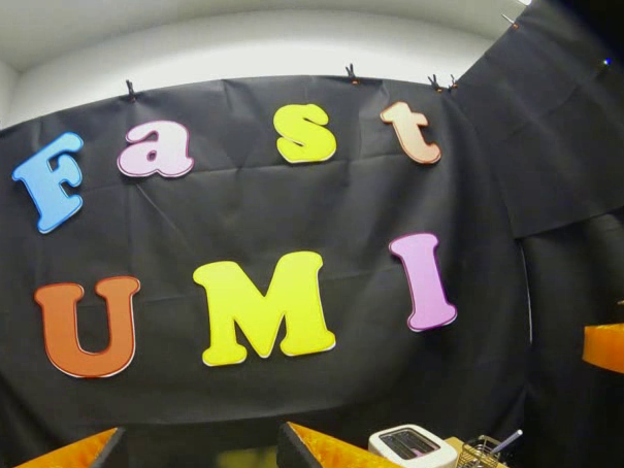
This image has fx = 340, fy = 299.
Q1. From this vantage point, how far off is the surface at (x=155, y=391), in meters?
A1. 0.631 m.

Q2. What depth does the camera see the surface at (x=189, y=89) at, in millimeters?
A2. 959 mm.

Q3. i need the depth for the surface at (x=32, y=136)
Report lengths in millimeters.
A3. 759 mm.

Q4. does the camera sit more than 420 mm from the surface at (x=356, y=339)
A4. Yep.

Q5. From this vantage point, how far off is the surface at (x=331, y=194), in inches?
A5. 37.3 in.

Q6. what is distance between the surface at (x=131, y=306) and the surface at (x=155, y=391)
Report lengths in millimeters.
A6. 252 mm.

